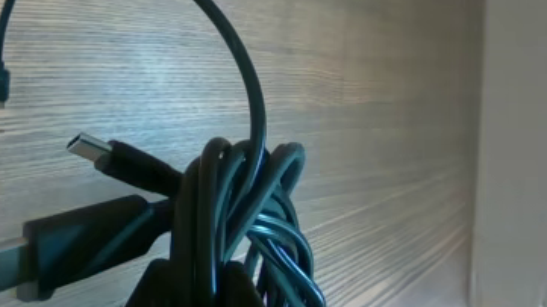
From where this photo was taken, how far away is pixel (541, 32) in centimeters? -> 83.0
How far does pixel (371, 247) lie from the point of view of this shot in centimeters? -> 61.5
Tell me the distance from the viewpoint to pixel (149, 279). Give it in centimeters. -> 8.2
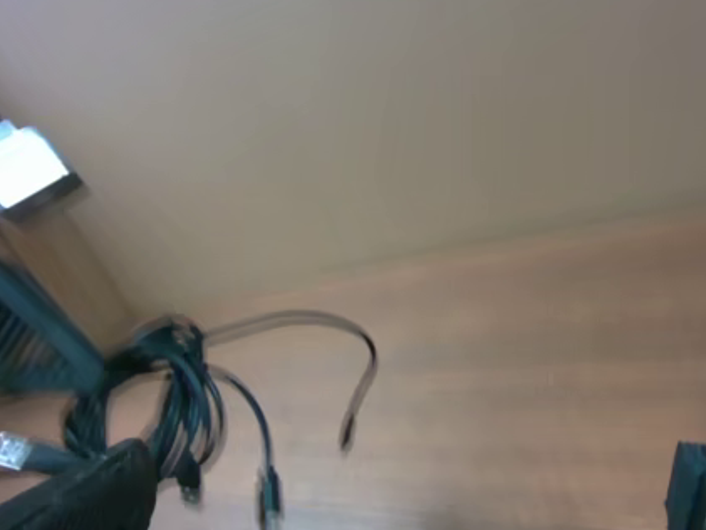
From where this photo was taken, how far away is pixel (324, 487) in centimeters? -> 41.7
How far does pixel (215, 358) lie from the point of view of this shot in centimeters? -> 73.1
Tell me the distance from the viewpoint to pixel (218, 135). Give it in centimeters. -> 79.3
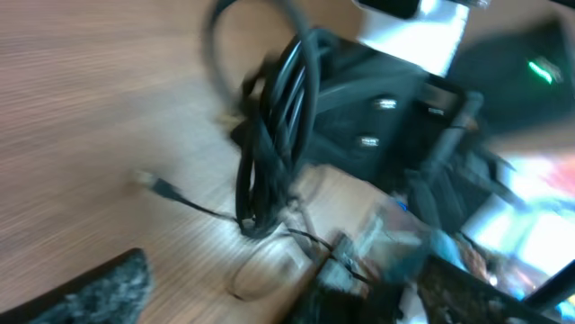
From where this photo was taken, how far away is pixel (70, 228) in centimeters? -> 23.1
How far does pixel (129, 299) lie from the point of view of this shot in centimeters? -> 8.4
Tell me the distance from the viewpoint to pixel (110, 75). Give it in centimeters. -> 25.9
